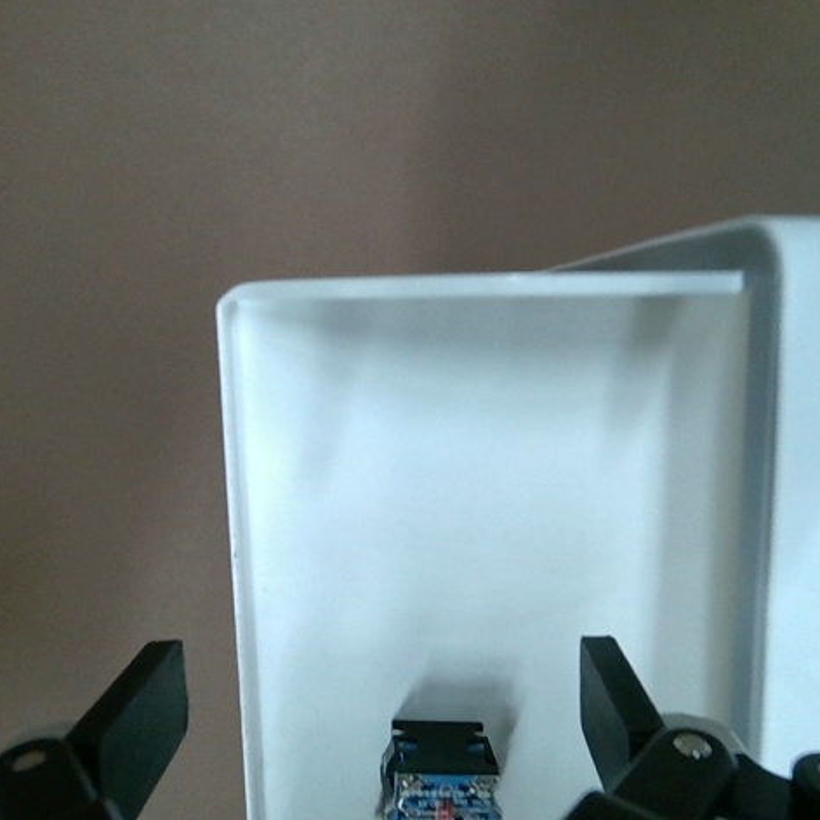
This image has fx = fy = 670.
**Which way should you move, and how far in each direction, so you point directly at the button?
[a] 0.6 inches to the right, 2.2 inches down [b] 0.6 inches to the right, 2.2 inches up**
[a] 0.6 inches to the right, 2.2 inches down

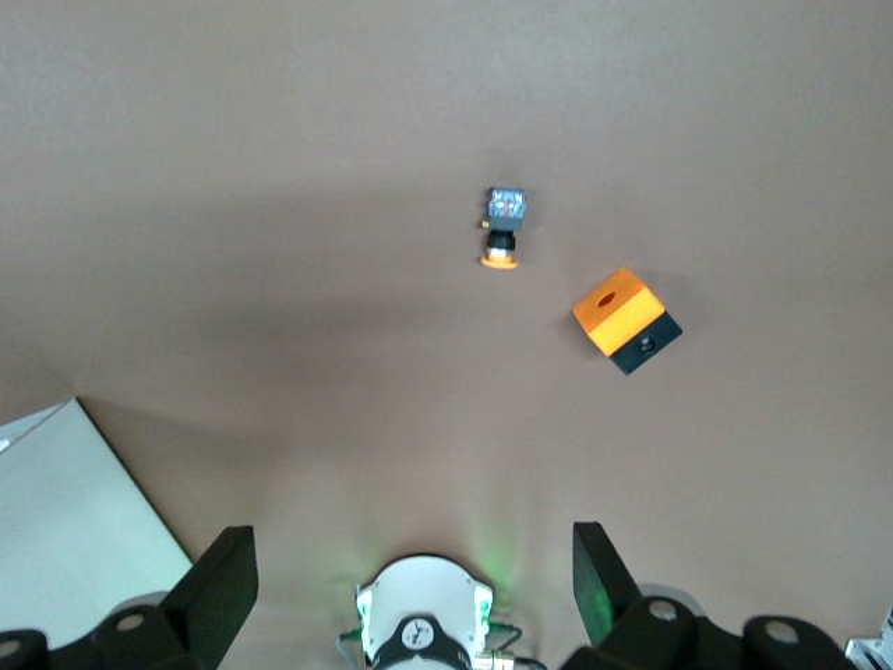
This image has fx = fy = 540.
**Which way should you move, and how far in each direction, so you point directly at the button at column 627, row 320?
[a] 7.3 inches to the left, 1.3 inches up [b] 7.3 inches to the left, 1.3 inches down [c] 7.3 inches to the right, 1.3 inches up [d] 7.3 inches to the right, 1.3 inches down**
[c] 7.3 inches to the right, 1.3 inches up

